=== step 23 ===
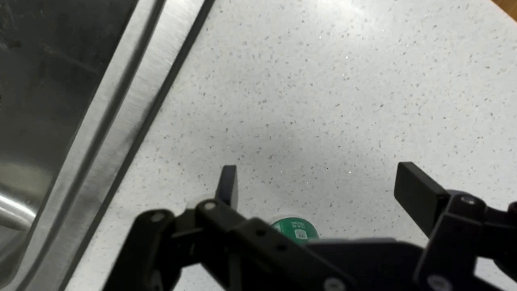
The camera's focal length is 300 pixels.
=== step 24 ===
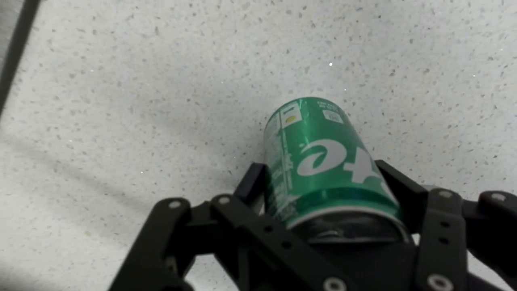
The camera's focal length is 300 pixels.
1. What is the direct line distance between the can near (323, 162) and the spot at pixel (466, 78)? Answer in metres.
about 0.13 m
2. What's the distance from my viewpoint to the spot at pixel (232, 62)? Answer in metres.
about 0.18 m
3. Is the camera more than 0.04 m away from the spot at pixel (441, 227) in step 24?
yes
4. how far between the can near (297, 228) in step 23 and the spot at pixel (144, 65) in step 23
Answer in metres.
about 0.19 m
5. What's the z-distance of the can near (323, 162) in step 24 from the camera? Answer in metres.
about 0.13 m
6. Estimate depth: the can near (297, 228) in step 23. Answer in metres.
about 0.27 m
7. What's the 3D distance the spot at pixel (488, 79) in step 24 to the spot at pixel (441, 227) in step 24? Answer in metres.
about 0.14 m
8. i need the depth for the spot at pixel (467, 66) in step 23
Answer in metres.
about 0.26 m
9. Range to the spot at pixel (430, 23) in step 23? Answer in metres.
about 0.25 m
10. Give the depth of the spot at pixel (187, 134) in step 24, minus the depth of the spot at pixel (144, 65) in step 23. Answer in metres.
-0.04 m
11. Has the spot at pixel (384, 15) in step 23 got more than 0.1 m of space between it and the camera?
yes
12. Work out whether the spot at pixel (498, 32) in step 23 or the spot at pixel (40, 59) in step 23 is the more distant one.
the spot at pixel (40, 59) in step 23
